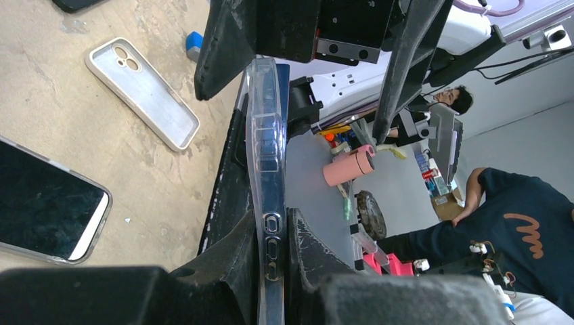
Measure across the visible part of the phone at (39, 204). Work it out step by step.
Actual size ≈ 7.6 cm
Edges: (18, 253), (59, 163)
Size in the image = √((59 - 18)² + (253 - 163)²) = 99 px
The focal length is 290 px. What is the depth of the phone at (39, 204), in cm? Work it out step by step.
Distance from the camera = focal length × actual size / size in the image = 290 × 7.6 / 99 = 22.3 cm
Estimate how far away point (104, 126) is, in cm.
31.4
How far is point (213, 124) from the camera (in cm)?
48.9
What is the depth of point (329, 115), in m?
0.51
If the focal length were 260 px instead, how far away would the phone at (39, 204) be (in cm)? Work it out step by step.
Distance from the camera = focal length × actual size / size in the image = 260 × 7.6 / 99 = 20.0 cm
